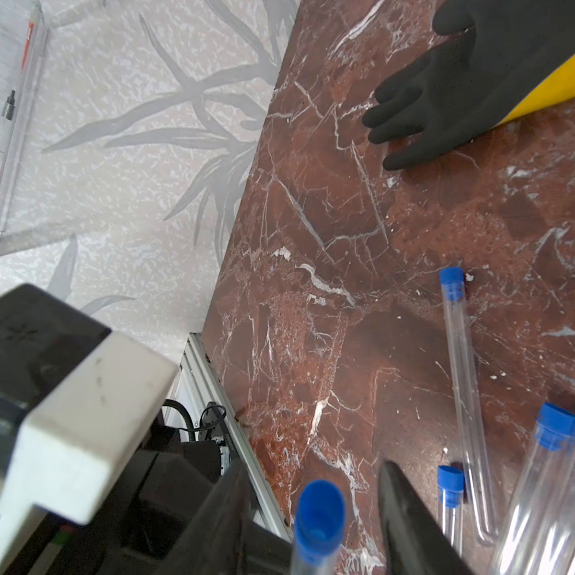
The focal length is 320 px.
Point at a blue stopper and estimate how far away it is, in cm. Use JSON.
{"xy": [322, 508], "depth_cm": 9.6}
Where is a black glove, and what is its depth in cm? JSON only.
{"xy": [456, 92], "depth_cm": 24.4}
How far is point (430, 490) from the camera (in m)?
0.228
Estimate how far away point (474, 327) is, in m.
0.223
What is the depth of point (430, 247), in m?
0.263
